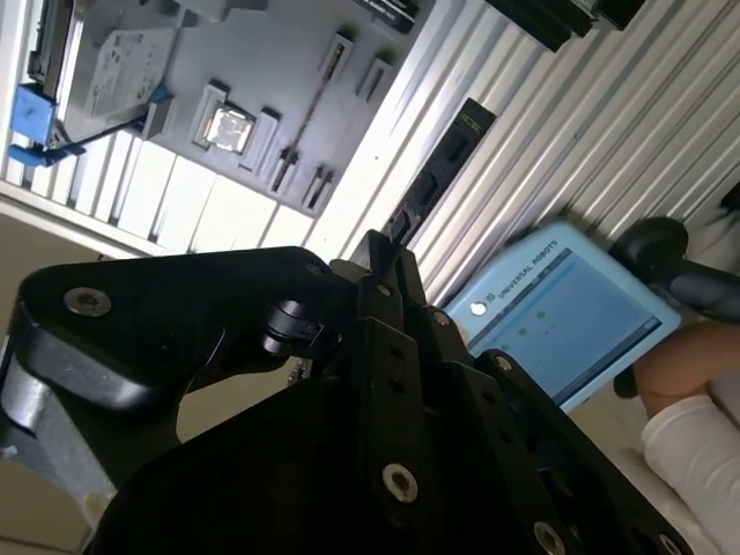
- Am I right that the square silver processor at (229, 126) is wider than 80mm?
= no
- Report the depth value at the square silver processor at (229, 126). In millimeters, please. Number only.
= 392
